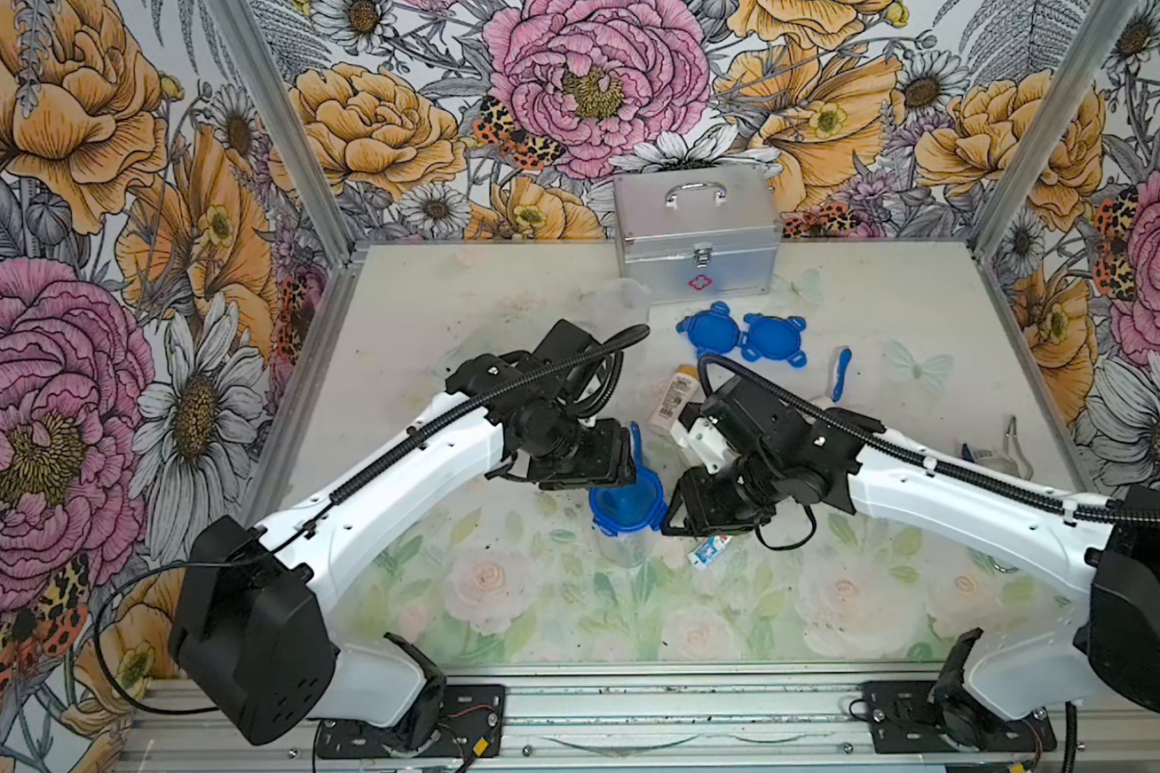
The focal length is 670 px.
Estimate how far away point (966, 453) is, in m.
0.940
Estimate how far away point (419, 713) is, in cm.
65.4
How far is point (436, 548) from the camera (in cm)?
88.2
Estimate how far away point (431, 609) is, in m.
0.833
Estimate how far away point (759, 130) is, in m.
1.092
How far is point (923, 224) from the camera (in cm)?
126.3
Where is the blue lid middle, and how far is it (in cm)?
(768, 336), 110.1 cm
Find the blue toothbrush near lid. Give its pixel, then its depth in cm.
(844, 358), 107.4 cm
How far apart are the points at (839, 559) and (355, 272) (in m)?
0.933
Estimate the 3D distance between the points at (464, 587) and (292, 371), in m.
0.502
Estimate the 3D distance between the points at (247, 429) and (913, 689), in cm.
94.2
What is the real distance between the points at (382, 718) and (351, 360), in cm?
59.5
